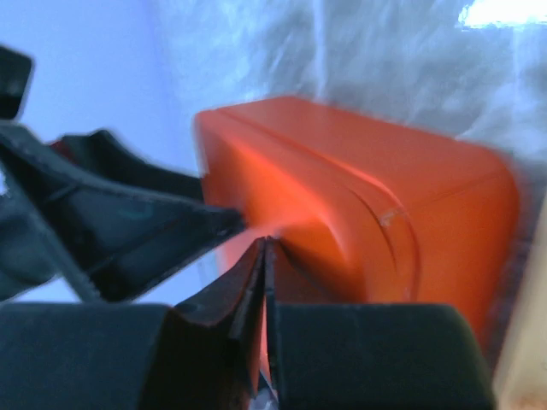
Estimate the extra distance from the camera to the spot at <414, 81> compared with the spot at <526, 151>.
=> 3.0 centimeters
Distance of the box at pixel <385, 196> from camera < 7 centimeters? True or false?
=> false
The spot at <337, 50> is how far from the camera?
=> 17.4 centimeters
